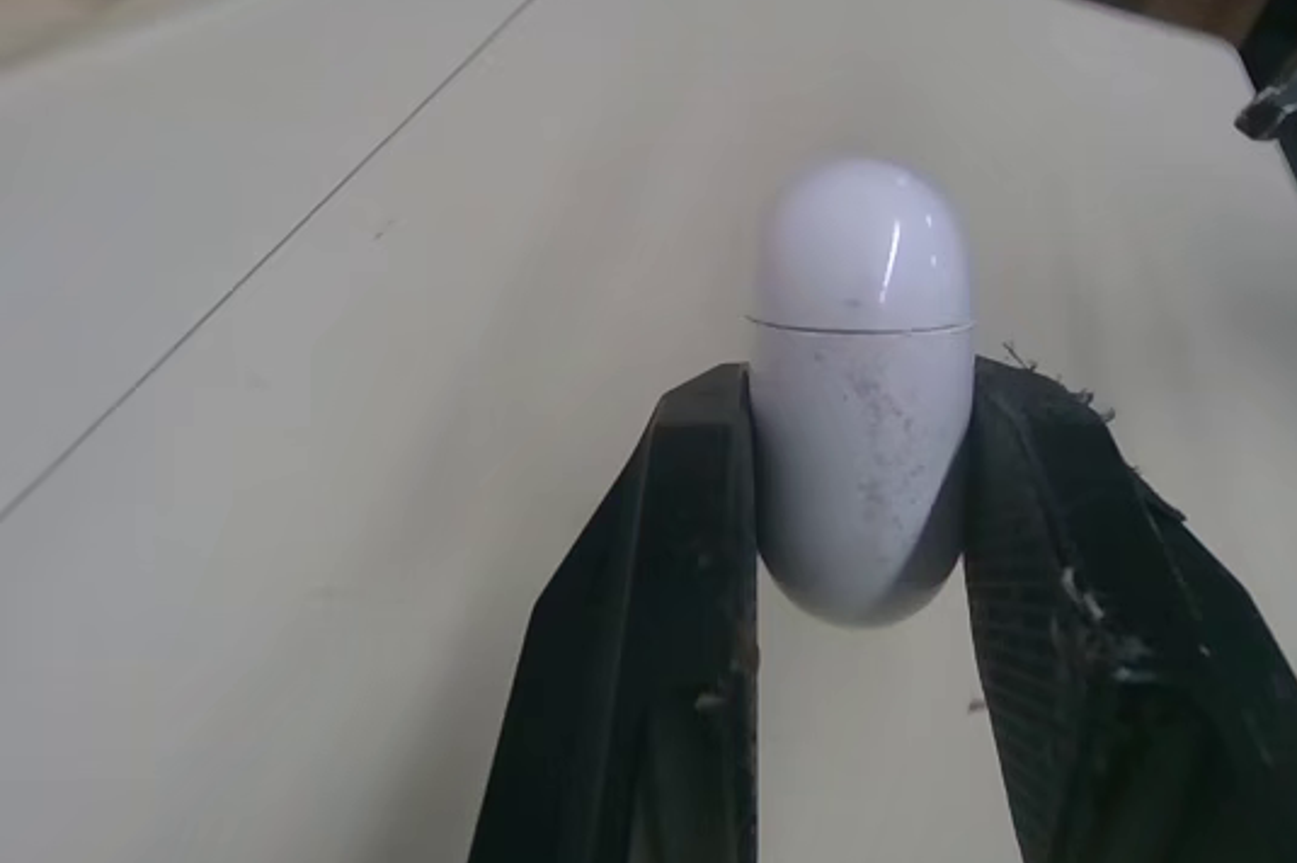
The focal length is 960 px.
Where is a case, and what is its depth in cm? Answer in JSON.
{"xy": [859, 384], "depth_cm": 7.8}
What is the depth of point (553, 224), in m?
0.331
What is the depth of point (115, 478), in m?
0.220
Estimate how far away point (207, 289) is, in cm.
27.1
